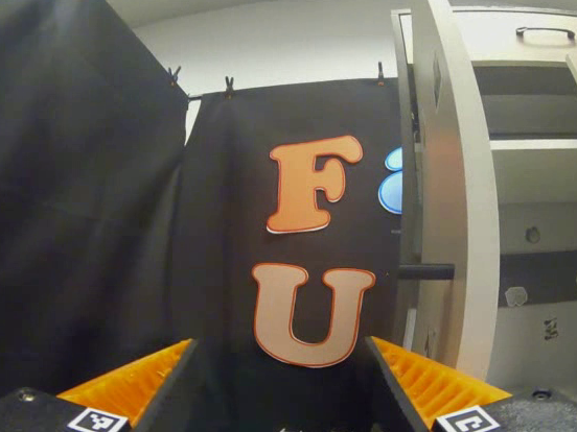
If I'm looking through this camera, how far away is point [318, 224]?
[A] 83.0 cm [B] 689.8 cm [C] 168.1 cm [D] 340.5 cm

[A]

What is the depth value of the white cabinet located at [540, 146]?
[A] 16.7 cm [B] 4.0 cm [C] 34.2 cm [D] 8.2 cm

[C]

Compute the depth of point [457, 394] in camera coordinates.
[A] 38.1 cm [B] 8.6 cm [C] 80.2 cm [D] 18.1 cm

[B]

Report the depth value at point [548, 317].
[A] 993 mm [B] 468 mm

[B]

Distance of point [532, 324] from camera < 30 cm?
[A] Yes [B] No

[B]

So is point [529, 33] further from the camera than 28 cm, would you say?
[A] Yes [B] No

[A]

